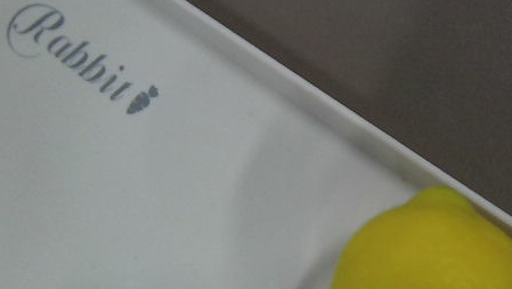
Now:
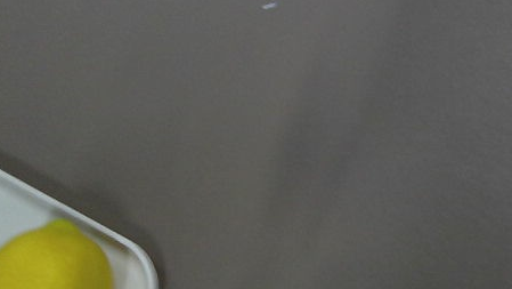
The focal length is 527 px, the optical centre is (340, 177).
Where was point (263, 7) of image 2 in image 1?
out of view
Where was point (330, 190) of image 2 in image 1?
out of view
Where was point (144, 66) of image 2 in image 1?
out of view
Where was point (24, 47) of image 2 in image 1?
out of view
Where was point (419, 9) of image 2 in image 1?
out of view
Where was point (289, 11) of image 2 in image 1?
out of view
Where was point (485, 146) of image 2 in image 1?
out of view
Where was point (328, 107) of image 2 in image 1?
out of view
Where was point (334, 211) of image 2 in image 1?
out of view
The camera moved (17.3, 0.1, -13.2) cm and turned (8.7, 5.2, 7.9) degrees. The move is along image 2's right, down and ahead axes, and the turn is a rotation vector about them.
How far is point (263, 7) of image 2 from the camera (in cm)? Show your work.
Same point in image 1: out of view, so can't triangulate
Depth by eye ≈ 32.9 cm
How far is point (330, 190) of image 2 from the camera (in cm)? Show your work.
Same point in image 1: out of view, so can't triangulate
Depth by eye ≈ 30.0 cm
